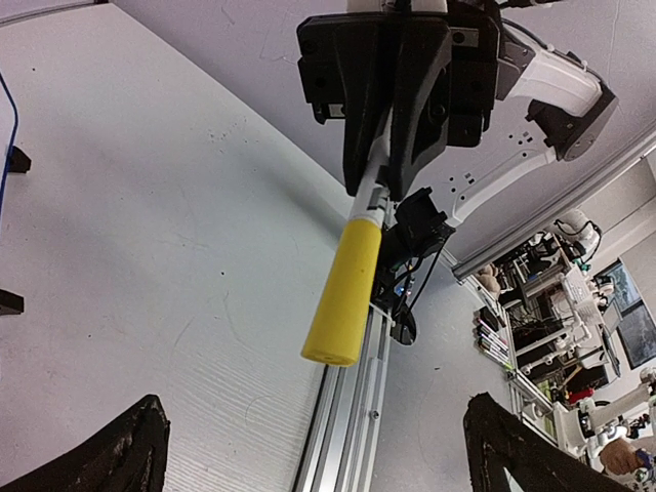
depth reading for the spot at pixel 311,336 (millimetres):
74
est. distance the spot at pixel 228,115 to the spot at pixel 415,368 (millimetres):
526
less depth (the spot at pixel 148,299 vs the spot at pixel 415,368):
spot at pixel 148,299
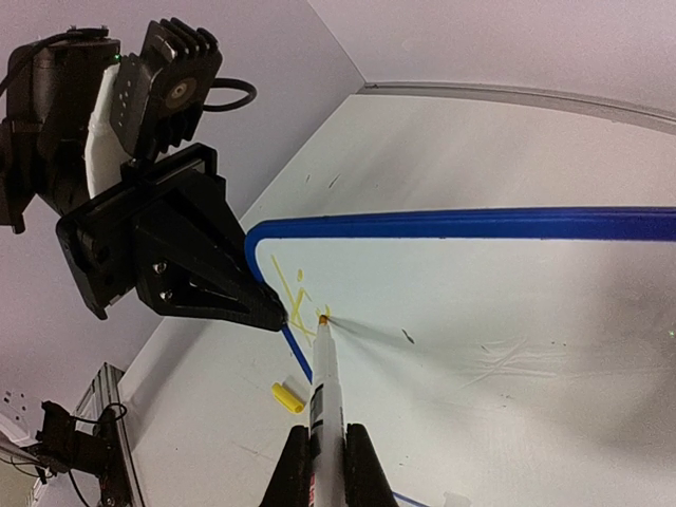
depth reading for the spot at pixel 72,413 (millimetres):
565
est. distance the spot at pixel 476,349 to the spot at pixel 398,18 (millimetres):
528
less depth (the spot at pixel 406,398 vs the spot at pixel 378,47):
spot at pixel 406,398
